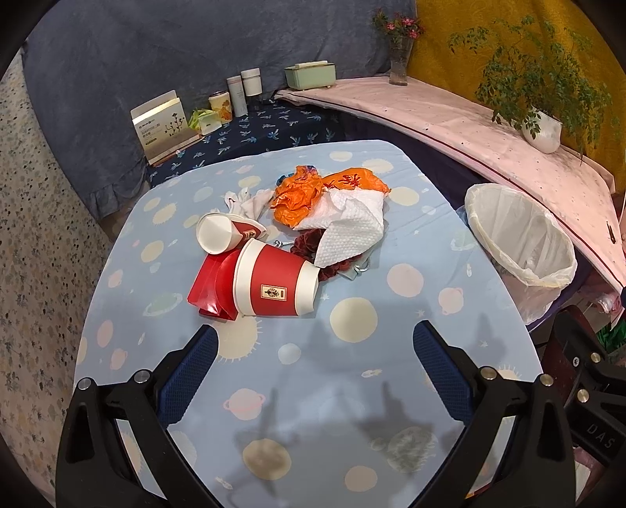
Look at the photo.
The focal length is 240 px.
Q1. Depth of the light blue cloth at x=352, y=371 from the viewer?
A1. 217 millimeters

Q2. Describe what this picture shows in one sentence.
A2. A two-fingered gripper reaches over a light blue table with planets and dots on it, where red and white paper cups, crumpled tissue and an orange crumpled item lie in a pile near a lined bin.

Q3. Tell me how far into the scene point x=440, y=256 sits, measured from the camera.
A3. 295 millimeters

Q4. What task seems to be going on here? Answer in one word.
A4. Cleaning

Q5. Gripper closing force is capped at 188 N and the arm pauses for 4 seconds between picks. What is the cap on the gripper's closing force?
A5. 188 N

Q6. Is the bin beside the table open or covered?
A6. The bin is open, with a whitish liner inside it.

